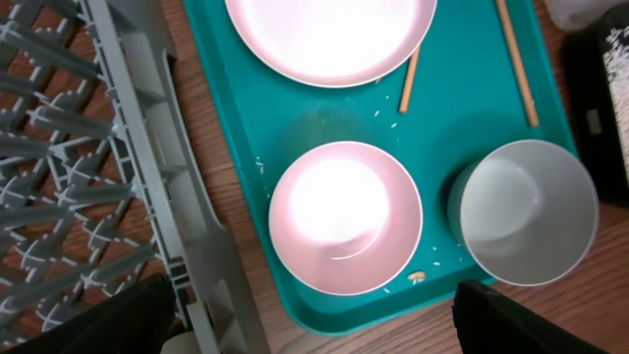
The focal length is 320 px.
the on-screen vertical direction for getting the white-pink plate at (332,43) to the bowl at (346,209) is down
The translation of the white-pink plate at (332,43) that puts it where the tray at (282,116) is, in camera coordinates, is 5 cm to the left, 7 cm down and 0 cm forward.
